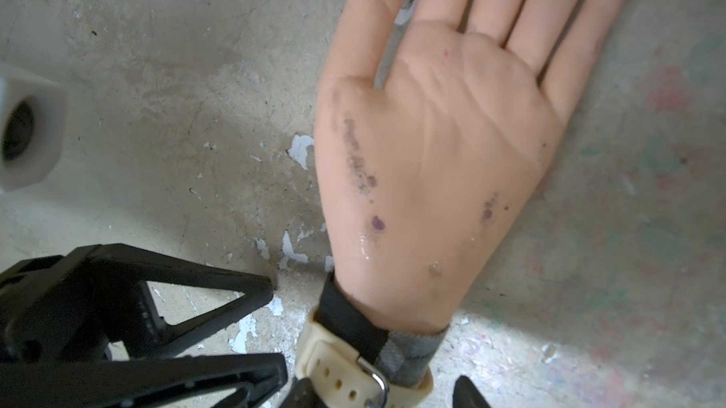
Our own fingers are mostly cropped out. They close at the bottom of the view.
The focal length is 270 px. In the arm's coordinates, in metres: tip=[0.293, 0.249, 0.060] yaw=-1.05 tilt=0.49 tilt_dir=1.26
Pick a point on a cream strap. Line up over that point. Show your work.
Cream strap: pixel (350, 385)
Where the gripper would land: (386, 387)
Offset right in the picture ≈ -0.012 m
Offset up in the picture ≈ 0.000 m
Picture right, in the arm's axes = (cos(yaw), sin(yaw)) = (cos(-1.05), sin(-1.05)) = (0.498, -0.867)
Picture up, in the arm's axes = (-sin(yaw), cos(yaw)) = (0.867, 0.498)
Move = offset right × picture right + offset up × picture up = -0.012 × (0.498, -0.867) + 0.000 × (0.867, 0.498) = (-0.006, 0.010) m
Target = tip + move = (0.293, 0.249) + (-0.006, 0.010) = (0.287, 0.259) m
Length of the move = √((-0.006)² + 0.010²) = 0.012 m
Lined up before moving (within 0.02 m)? 0.012 < 0.02, so yes
